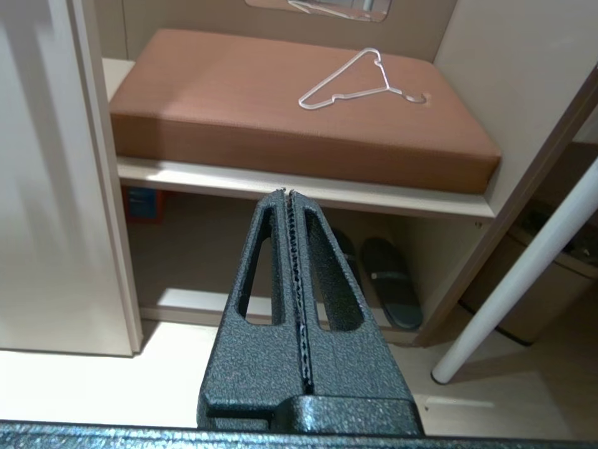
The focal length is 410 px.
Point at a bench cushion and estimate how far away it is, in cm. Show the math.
Position in the image: (284, 105)
Opposite edges: (117, 89), (484, 129)
Size in the image = sqrt((484 - 117)^2 + (129 - 89)^2) = 369 px
Real size: about 66.3 cm
Depth = focal length * real size / size in the image = 410 * 66.3 / 369 = 73.7 cm
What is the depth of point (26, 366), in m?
0.84
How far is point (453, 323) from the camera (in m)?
1.01
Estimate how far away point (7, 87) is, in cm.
48.1
